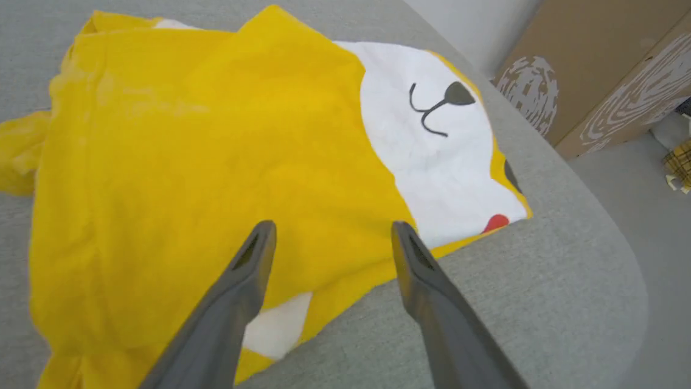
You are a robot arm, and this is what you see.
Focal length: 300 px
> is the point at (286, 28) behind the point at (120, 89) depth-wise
Yep
